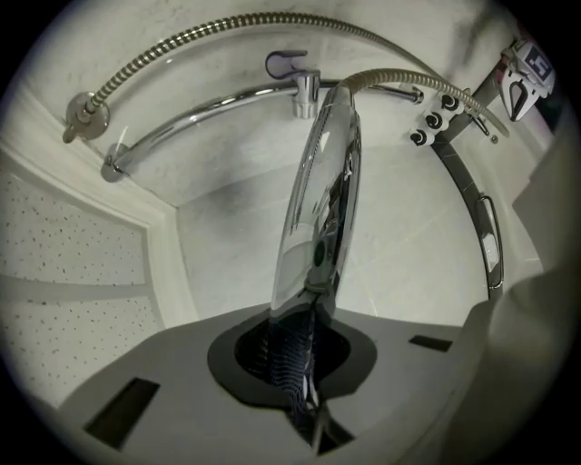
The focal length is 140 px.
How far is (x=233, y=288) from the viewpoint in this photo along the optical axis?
28.0 centimetres

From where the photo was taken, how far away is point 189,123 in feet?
0.411

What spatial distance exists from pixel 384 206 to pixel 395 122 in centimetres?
29.4

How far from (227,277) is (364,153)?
0.559 m

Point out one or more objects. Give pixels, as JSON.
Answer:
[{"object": "holder", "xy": [289, 64]}]

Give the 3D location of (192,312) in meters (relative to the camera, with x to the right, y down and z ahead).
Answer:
(-0.218, 0.188, 0.248)

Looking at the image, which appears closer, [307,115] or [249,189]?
[307,115]

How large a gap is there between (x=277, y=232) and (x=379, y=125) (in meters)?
0.448

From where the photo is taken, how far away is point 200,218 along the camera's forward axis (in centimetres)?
32.0

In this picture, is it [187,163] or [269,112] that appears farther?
[187,163]

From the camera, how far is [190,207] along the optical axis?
327 millimetres

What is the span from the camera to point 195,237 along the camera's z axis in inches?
12.05

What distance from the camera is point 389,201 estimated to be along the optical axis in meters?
0.359

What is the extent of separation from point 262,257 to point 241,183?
205mm

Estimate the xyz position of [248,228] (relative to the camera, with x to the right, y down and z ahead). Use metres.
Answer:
(-0.094, -0.004, 0.319)

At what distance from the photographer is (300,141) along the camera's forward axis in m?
0.304

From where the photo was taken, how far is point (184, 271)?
0.919 ft

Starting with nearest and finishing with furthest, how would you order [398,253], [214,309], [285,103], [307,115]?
1. [307,115]
2. [285,103]
3. [214,309]
4. [398,253]
